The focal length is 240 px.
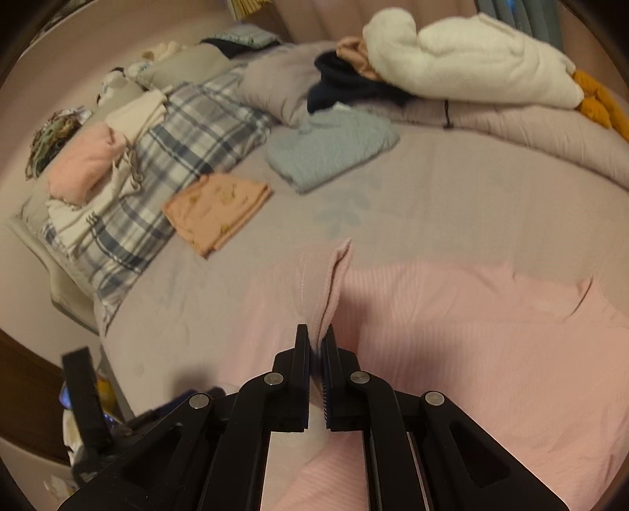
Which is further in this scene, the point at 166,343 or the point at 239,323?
the point at 166,343

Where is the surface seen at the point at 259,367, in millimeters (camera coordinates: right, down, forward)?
(-60, 106, 244)

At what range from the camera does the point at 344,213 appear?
0.343 metres

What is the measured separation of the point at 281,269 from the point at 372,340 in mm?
150

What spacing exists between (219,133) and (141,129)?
0.764 ft

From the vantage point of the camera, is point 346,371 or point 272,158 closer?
point 346,371

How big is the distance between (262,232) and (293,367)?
1.075 feet

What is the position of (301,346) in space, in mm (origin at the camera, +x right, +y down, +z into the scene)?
(-6, 32, 99)

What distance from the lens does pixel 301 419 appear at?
0.066 metres

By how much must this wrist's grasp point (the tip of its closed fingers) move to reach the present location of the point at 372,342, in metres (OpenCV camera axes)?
(0.055, 0.033, 0.094)

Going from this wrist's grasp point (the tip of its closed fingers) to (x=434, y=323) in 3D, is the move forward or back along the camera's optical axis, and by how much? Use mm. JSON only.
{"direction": "forward", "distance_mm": 80}

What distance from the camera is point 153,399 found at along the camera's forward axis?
273mm

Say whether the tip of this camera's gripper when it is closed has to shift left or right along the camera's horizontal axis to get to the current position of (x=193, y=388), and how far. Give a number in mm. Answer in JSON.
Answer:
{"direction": "left", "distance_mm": 161}

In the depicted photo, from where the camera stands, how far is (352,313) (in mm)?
249

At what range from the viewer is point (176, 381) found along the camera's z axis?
27.8 cm

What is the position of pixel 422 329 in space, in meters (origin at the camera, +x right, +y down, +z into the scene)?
(0.103, 0.057, 0.211)

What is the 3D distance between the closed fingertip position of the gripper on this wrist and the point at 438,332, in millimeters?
138

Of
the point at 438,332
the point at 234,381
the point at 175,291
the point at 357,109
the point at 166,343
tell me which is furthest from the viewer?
the point at 357,109

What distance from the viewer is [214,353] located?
0.284 meters

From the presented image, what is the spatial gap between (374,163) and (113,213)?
58.4 centimetres

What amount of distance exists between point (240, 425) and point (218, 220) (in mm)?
420

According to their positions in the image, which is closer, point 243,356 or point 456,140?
point 243,356

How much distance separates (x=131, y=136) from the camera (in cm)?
43.4

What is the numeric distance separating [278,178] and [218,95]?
49.7cm

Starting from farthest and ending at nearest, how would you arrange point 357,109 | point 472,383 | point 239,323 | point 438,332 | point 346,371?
1. point 357,109
2. point 239,323
3. point 438,332
4. point 472,383
5. point 346,371

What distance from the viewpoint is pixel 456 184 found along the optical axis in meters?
0.298

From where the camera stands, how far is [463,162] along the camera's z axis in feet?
1.044
